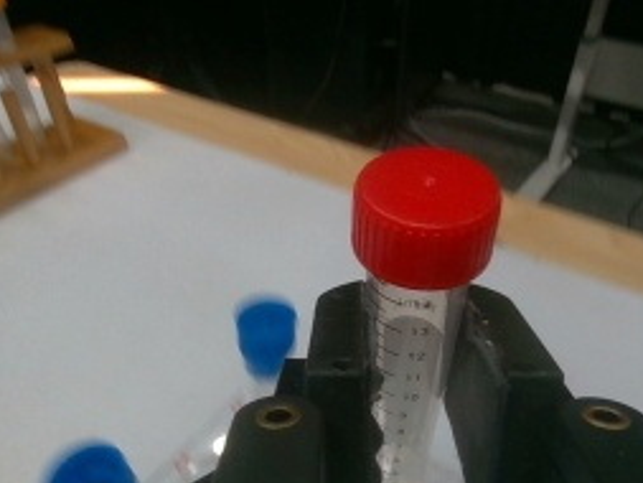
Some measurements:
Which direction, left or right, would you tug the red cap at x=428, y=194 to get it farther from the middle of the image?
Answer:
Right
To centre the red cap at x=428, y=194 in the shot, which way should the camera pan, right or left?
Answer:
Right
